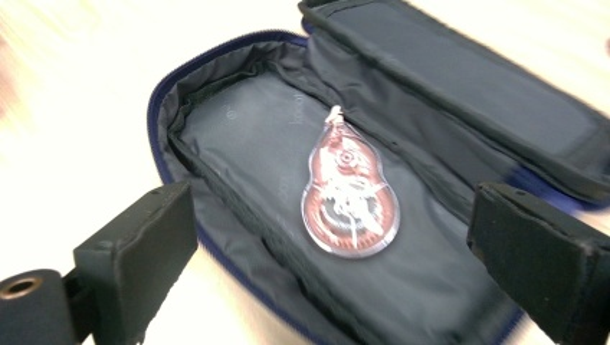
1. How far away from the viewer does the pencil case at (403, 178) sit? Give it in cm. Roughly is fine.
19
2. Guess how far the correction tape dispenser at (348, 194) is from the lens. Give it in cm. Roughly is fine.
19
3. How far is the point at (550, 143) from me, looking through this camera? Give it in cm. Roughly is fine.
15
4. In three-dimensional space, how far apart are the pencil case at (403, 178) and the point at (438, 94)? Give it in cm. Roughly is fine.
5
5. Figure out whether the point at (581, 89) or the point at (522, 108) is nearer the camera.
point at (522, 108)
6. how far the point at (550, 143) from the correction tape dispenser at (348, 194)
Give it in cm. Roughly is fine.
10
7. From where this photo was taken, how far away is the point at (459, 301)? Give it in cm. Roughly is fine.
16
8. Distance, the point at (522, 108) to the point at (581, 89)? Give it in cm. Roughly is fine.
10
